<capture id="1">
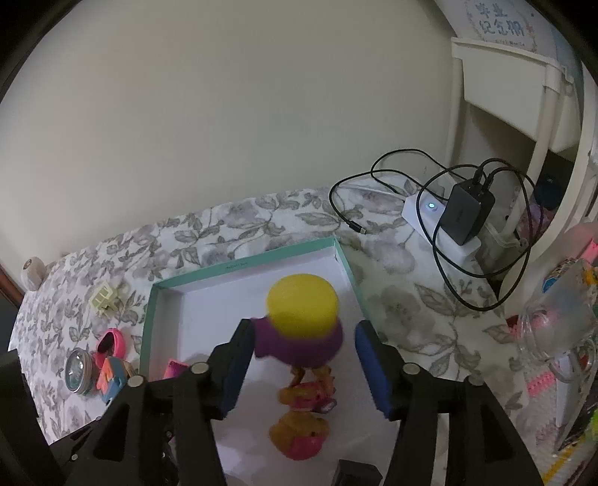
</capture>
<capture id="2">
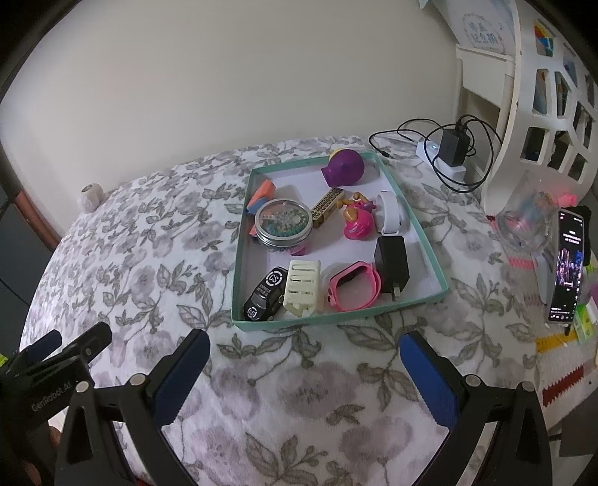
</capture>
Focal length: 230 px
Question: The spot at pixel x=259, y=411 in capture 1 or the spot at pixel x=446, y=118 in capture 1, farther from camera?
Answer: The spot at pixel x=446, y=118 in capture 1, I'd say.

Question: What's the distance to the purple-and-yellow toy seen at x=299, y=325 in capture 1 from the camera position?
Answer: The purple-and-yellow toy seen at x=299, y=325 in capture 1 sits about 4.5 in away.

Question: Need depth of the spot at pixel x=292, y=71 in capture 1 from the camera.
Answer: 9.8 in.

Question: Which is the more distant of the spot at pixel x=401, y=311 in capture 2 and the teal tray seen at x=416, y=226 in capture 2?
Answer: I'd go with the teal tray seen at x=416, y=226 in capture 2.

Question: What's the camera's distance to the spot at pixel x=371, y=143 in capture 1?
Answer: I'd estimate 13.6 in.

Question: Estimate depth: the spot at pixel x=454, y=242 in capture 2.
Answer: Maybe 10.5 in.

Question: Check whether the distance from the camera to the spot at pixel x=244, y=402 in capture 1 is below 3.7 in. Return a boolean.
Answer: False

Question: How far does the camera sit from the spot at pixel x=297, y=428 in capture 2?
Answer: 6.8 in from the camera.

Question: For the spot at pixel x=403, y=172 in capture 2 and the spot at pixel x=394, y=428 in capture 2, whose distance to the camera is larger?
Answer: I'd go with the spot at pixel x=403, y=172 in capture 2.

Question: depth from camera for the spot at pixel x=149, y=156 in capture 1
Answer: The camera is 12.3 in from the spot at pixel x=149, y=156 in capture 1.

